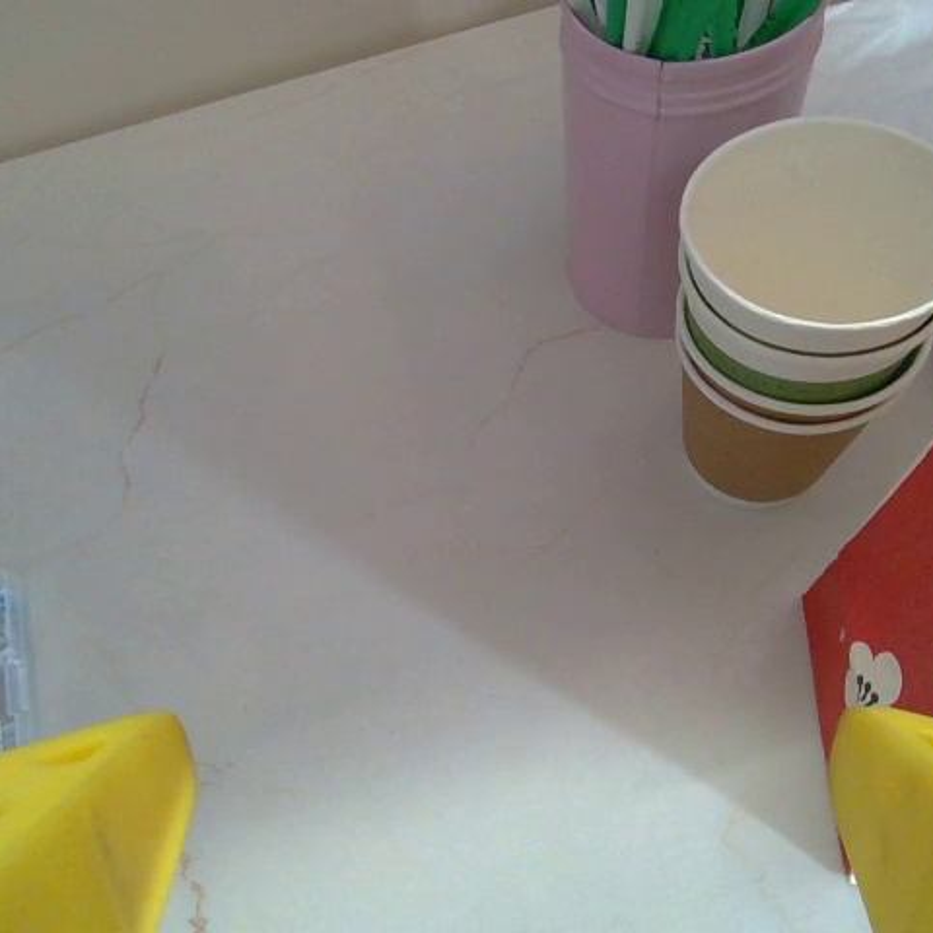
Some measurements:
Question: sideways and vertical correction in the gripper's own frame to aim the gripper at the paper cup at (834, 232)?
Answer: 12.0cm right, then 2.9cm up

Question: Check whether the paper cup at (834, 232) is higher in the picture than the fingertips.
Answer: yes

